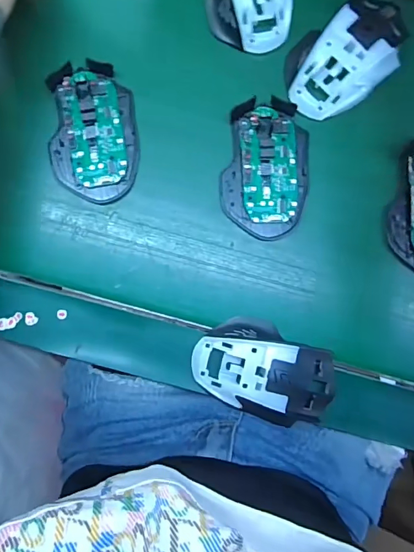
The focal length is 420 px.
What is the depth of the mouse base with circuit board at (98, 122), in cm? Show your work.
Endpoints: (89, 59), (96, 204)
Actual size ≈ 12.3 cm
Size in pixels = √((96 − 89)² + (204 − 59)²) = 145 px
Distance from the camera = focal length × actual size ÷ size in pixels = 420 × 12.3 ÷ 145 = 35.6 cm
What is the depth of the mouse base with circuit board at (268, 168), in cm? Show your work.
Endpoints: (278, 98), (255, 237)
Actual size ≈ 12.1 cm
Size in pixels = √((278 − 255)² + (237 − 98)²) = 141 px
Distance from the camera = focal length × actual size ÷ size in pixels = 420 × 12.1 ÷ 141 = 36.0 cm
